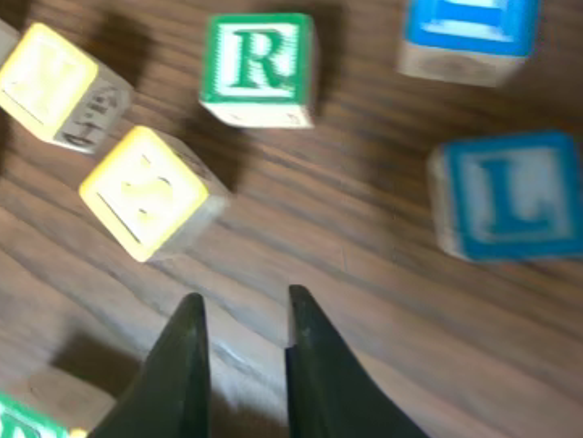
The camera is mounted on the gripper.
If this photo were turned upside down, would the blue-framed cube @ (507, 194) show up to the right or left of the yellow cube @ (55, 89)? left
To shift a digital zoom from framing the yellow cube @ (55, 89) to framing the blue-framed cube @ (507, 194), which horizontal direction must the view pan in the image, left or right? right
